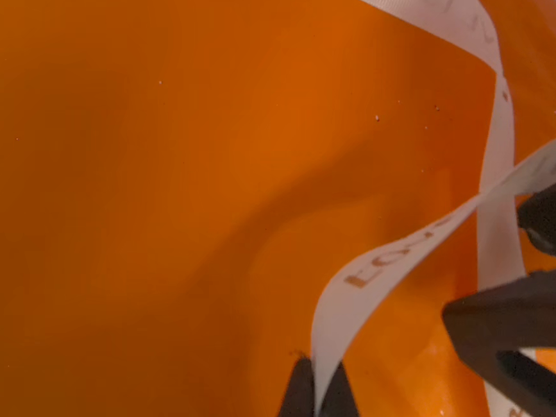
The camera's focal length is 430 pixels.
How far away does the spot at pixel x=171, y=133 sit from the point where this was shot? Close to 146 mm.
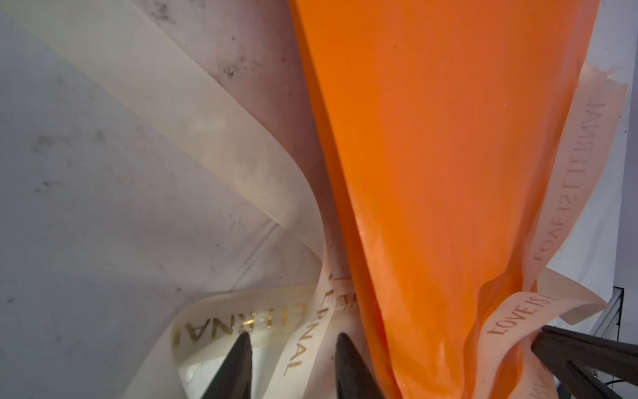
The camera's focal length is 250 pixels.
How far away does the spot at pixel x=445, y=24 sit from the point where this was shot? Close to 106 mm.
